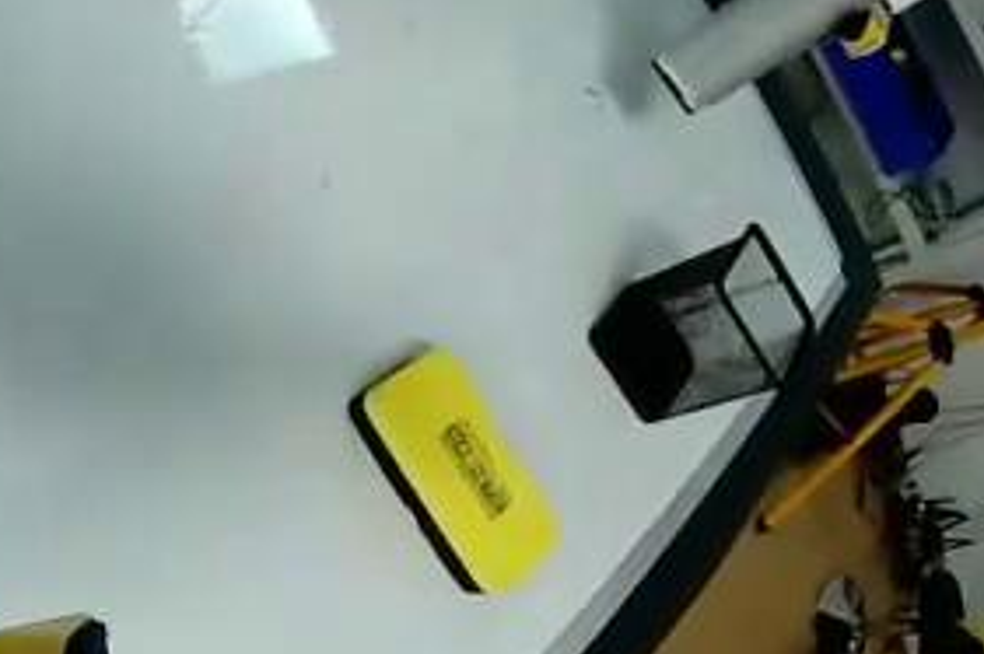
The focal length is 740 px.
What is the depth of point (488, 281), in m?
0.396
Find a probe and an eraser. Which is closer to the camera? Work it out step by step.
Probe: pixel (775, 26), depth ~ 39.6 cm
Eraser: pixel (449, 470), depth ~ 31.1 cm
Depths: 31.1 < 39.6
Closer to the camera: eraser
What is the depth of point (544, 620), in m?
0.349
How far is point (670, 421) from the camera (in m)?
0.465
